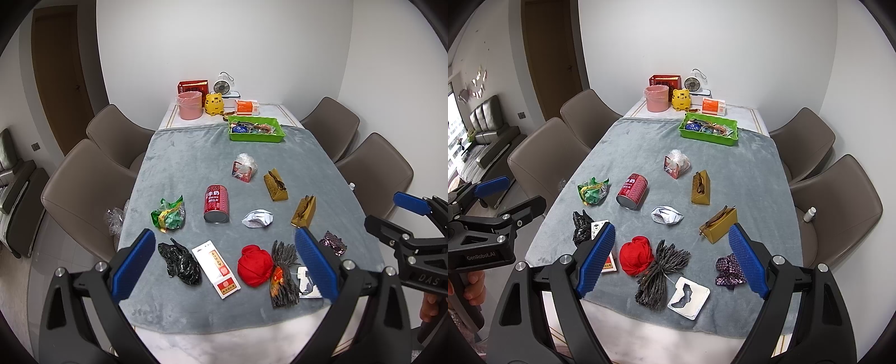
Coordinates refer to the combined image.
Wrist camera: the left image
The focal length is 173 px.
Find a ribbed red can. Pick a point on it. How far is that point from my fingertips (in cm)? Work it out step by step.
Where the fingertips would meet: at (225, 226), depth ≈ 13.1 cm
Ribbed red can: at (215, 206), depth ≈ 42.3 cm
Forward = object depth - fingertip depth = 42.3 - 13.1 = 29.2 cm
Right of the fingertips ≈ -2.2 cm
Down from the fingertips ≈ 2.6 cm
Total distance = √(forward² + right² + down²) = √(29.2² + (-2.2)² + 2.6²) = 29.4 cm
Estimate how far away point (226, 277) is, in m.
0.315
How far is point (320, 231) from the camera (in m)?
0.430
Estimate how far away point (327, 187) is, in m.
0.550
